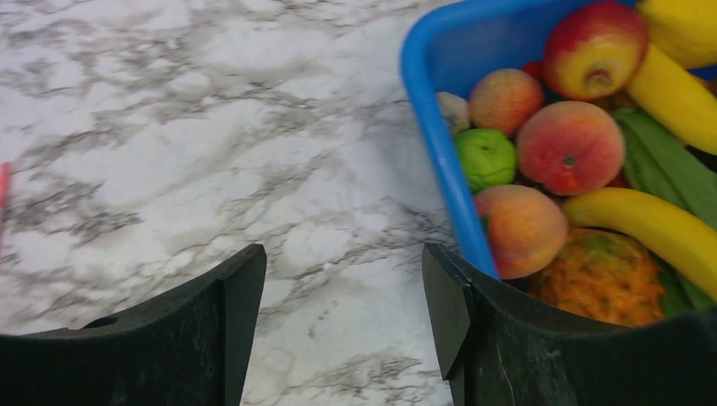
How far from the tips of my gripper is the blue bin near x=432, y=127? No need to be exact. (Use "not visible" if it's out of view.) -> 13cm
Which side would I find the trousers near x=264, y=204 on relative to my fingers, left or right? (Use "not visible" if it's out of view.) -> not visible
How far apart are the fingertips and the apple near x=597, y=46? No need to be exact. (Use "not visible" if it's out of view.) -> 25cm
